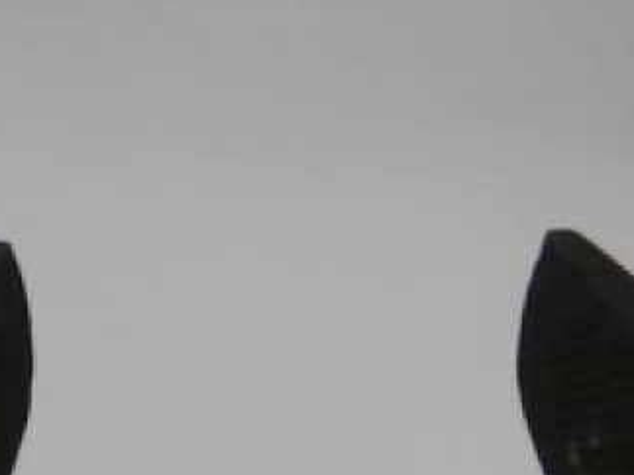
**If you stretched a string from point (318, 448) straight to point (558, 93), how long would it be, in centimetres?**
about 19.4 cm

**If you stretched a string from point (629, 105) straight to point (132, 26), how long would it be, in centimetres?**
about 22.1 cm

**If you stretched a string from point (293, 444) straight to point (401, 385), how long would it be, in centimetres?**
about 4.3 cm

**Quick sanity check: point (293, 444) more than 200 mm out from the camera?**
yes

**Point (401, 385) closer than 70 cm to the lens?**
yes

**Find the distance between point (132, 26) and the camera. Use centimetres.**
about 41.0 cm

